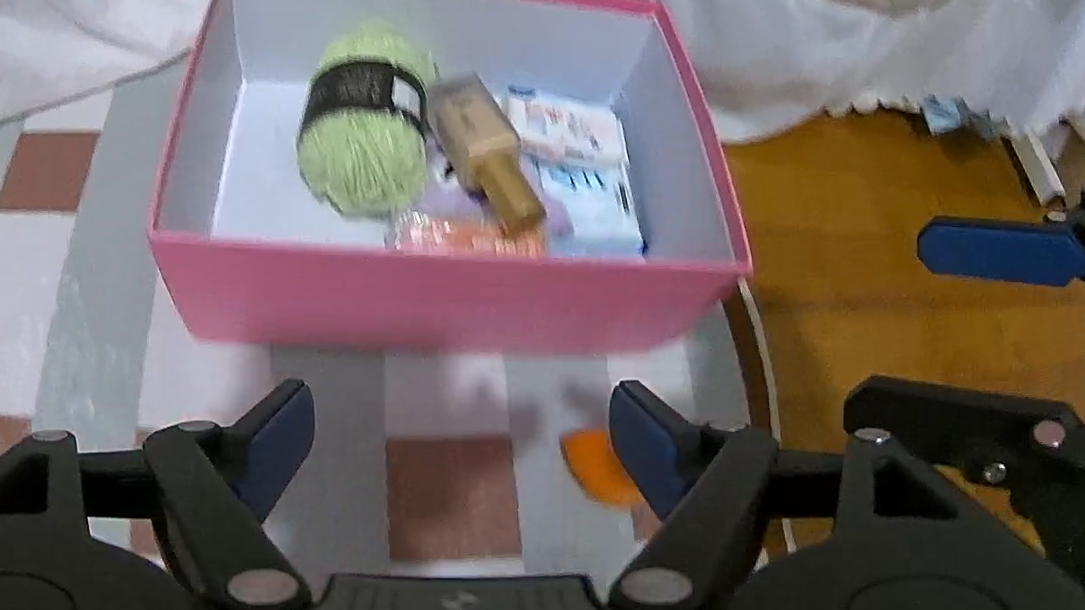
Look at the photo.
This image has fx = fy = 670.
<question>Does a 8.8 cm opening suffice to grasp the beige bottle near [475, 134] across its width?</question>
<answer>yes</answer>
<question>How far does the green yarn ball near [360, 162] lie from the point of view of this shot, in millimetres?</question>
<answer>about 367 mm</answer>
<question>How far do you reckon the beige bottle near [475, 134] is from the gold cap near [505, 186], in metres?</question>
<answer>about 0.035 m</answer>
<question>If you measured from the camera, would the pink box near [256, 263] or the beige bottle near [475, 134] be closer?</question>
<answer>the pink box</answer>
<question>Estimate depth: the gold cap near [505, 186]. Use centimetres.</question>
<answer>about 35.8 cm</answer>
